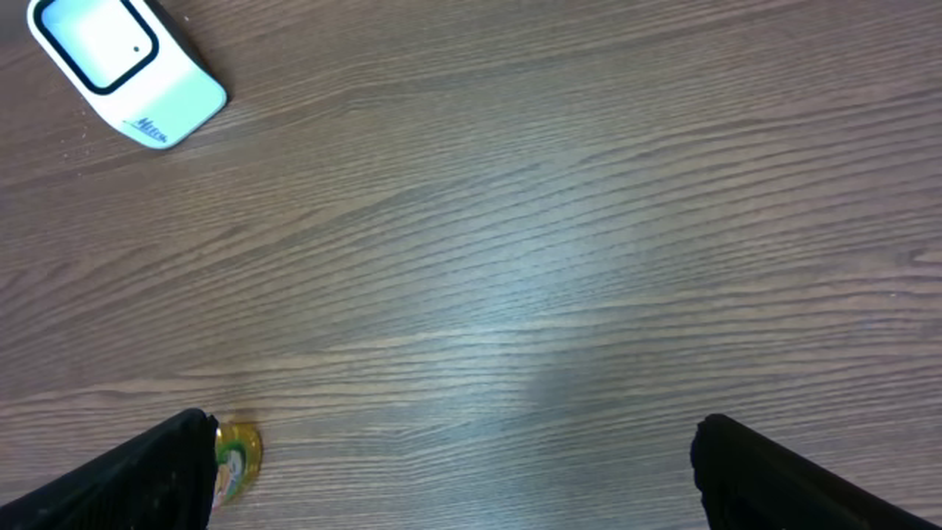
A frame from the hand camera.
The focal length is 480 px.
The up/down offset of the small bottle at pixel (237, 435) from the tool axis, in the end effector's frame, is 0.21 meters down.
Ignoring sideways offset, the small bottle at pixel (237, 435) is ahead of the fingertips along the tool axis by 0.21 meters.
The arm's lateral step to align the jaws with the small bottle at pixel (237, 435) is 0.18 meters left.
